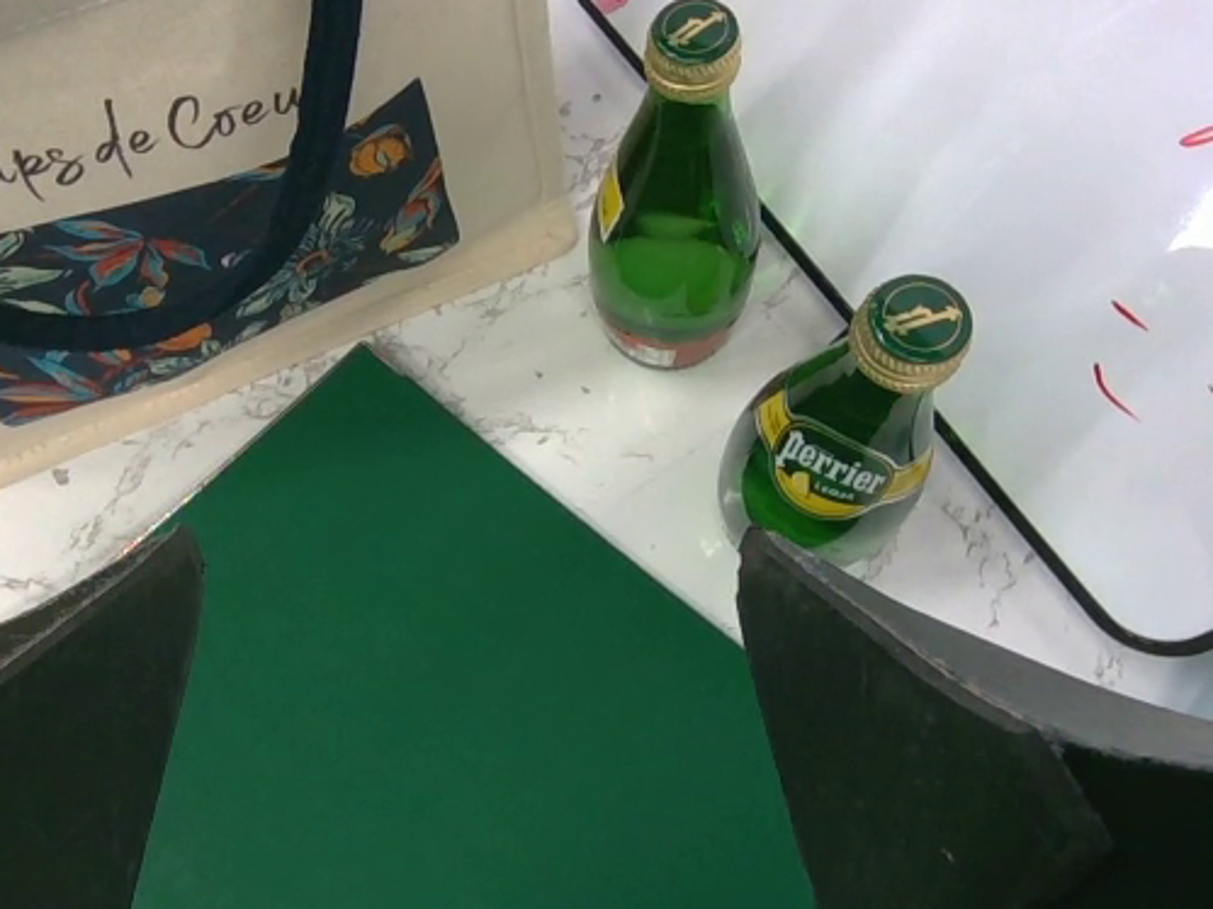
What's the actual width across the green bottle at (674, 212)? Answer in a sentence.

To fit around the green bottle at (674, 212), the fingers should spread 0.052 m.

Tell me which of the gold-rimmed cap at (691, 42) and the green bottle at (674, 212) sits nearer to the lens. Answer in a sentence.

Of the green bottle at (674, 212) and the gold-rimmed cap at (691, 42), the one nearer the lens is the gold-rimmed cap.

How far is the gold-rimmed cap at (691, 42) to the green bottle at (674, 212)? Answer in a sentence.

The real-world distance between the gold-rimmed cap at (691, 42) and the green bottle at (674, 212) is approximately 0.070 m.

